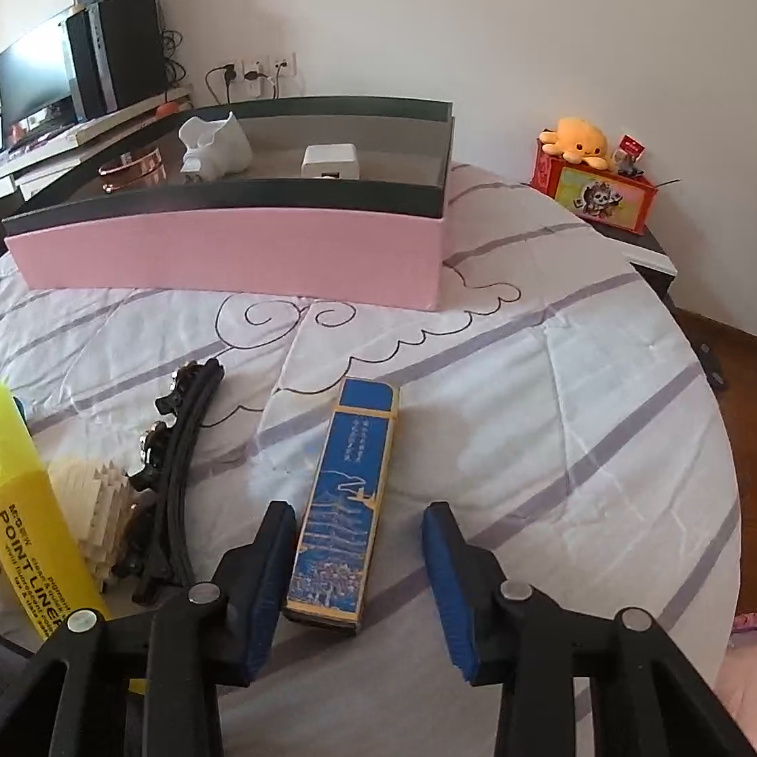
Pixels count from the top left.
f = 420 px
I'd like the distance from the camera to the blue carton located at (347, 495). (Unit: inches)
4.3 inches from the camera.

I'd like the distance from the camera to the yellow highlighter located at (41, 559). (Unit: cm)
Somewhere near 7.7 centimetres.

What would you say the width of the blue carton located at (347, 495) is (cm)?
1.8 centimetres

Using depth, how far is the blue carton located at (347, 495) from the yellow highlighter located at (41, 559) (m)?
Approximately 0.083 metres.

